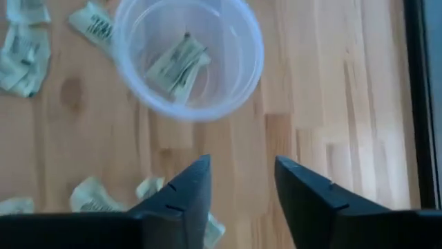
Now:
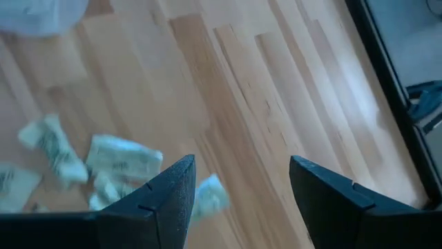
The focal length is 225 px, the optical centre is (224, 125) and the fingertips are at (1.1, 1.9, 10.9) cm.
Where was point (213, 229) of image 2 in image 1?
out of view
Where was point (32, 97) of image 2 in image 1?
[150, 155]
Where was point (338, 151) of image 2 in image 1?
out of view
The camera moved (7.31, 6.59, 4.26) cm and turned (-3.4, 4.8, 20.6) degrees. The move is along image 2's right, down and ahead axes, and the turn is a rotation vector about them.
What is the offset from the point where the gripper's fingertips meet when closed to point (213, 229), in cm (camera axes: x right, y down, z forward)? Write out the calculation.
Match in image 1: out of view, so can't triangulate
Estimated depth ~ 22.0 cm
Right of the camera = (x - centre x) * depth / focal length = (213 - 224) * 22.0 / 225 = -1.1 cm
Down from the camera = (y - centre y) * depth / focal length = (229 - 125) * 22.0 / 225 = 10.2 cm
Offset = (right, down, depth) - fingertips = (-1.1, 10.2, 22.0) - (1.1, 1.9, 10.9) = (-2.2, 8.3, 11.1) cm
Between the fingers? no
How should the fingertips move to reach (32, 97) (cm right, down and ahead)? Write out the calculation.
Match in image 1: (150, 155)
Lens distortion: small
Corrected for the turn = (150, 155) rotated by (3.4, -4.8, -20.6) degrees = (143, 170)
Shift in x = 143 - 32 = 111 px
Pixels from centre = 143 - 224 = -81 px
Depth = (focal length * move right - pixels from centre * move ahead) / shift = (225 * 7.31 - (-81) * 4.26) / 111 = (1644.75 - (-345.06)) / 111 = 1989.81 / 111 = 17.9 cm
Right of the camera ~ -15.5 cm
Down from the camera ~ -2.3 cm
Offset = (right, down, depth) - fingertips = (-15.5, -2.3, 17.9) - (1.1, 1.9, 10.9) = (-16.6, -4.2, 7.0) cm
Between the fingers? no
